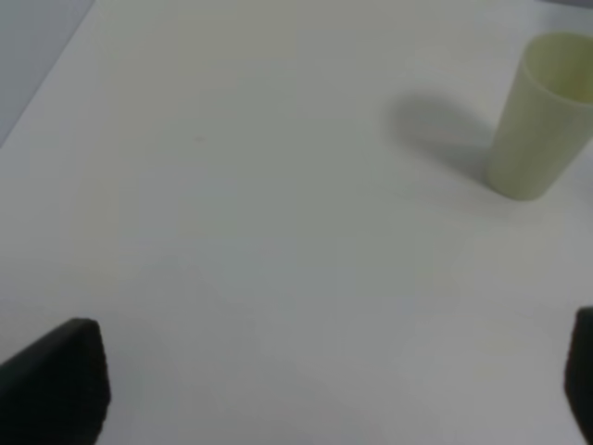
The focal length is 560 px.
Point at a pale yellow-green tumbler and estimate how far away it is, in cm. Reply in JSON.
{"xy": [543, 117], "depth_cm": 37.7}
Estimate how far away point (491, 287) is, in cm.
40.2
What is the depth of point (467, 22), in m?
0.627
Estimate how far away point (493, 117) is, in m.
0.523
